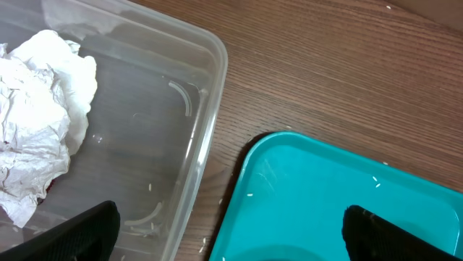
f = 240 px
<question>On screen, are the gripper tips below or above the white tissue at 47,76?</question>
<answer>Below</answer>
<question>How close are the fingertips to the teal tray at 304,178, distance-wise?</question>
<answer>18.6 centimetres</answer>
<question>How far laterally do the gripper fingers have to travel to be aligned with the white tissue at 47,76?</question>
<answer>Left: 14.6 centimetres</answer>
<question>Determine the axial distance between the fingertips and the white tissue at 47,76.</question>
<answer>11.3 centimetres</answer>
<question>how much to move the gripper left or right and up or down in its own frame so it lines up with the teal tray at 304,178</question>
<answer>Right: 8.1 centimetres, down: 9.0 centimetres</answer>
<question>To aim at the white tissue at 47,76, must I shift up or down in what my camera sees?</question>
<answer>Up</answer>
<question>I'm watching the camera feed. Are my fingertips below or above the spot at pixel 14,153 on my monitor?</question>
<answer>Below</answer>
